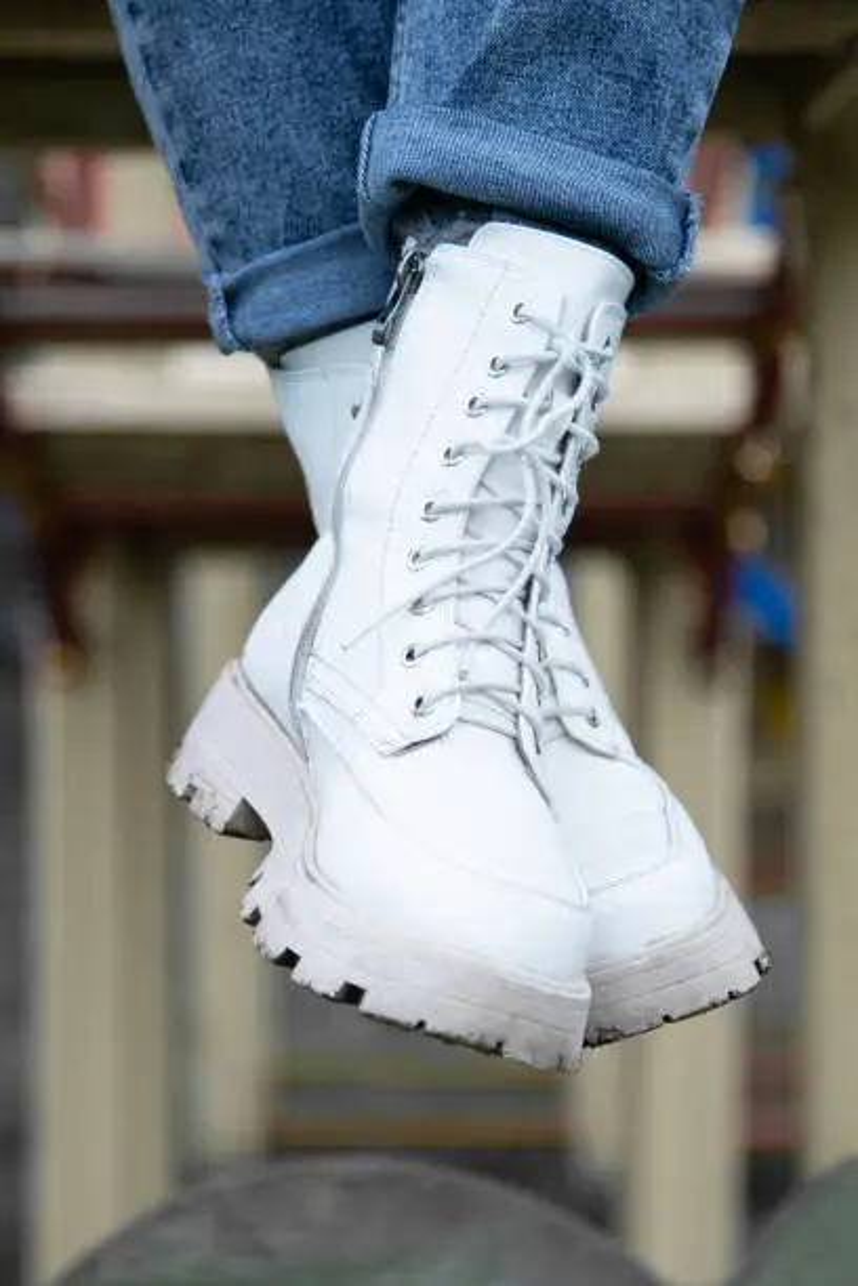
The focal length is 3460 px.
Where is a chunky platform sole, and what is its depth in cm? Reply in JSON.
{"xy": [333, 931], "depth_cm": 109.4}
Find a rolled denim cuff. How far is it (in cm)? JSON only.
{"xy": [526, 185], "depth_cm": 111.0}
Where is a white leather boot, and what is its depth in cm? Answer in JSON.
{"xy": [430, 673], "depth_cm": 114.8}
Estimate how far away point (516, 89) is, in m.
1.107
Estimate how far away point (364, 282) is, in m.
1.198
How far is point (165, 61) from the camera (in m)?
1.186
